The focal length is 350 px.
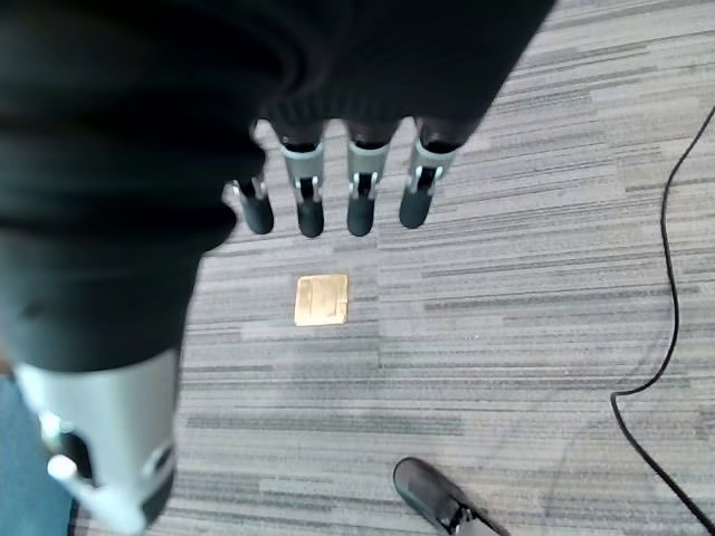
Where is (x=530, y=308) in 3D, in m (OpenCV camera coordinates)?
(0.329, 0.041, 0.614)

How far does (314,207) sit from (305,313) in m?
0.553

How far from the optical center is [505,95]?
2.544 feet

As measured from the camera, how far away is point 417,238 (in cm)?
71.8

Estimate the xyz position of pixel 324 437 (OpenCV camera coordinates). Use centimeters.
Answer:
(-2.9, 27.5, 63.8)

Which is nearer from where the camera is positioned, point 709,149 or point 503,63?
point 503,63

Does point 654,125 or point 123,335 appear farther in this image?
point 654,125

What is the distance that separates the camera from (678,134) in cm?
64.8

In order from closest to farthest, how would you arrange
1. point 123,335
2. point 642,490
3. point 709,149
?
point 123,335, point 642,490, point 709,149

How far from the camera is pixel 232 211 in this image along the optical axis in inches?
2.89

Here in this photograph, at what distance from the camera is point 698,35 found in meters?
0.705

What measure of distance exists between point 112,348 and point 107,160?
0.032 m

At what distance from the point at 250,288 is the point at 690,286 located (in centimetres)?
80.1

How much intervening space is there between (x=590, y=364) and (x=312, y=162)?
611 millimetres

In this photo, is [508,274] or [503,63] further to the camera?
[508,274]

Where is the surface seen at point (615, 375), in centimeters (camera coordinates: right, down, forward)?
(42.8, 14.2, 55.1)

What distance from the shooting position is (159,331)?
6.9 centimetres

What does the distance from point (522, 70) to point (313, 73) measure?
3.068 feet

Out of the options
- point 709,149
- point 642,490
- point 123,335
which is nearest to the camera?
point 123,335

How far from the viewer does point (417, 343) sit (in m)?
0.646

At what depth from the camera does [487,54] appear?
70 millimetres

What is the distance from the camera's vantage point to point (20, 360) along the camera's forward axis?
6.0 centimetres
